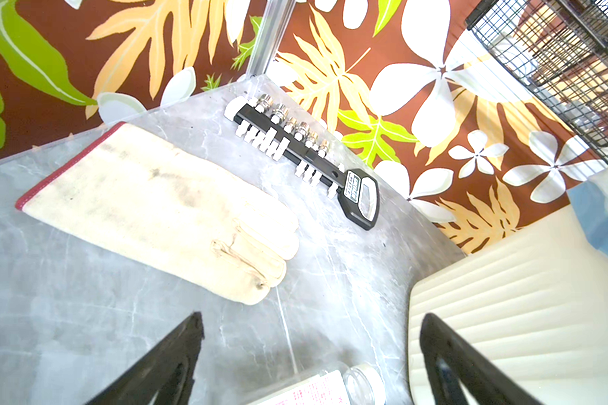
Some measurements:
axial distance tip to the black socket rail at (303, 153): 0.34 m
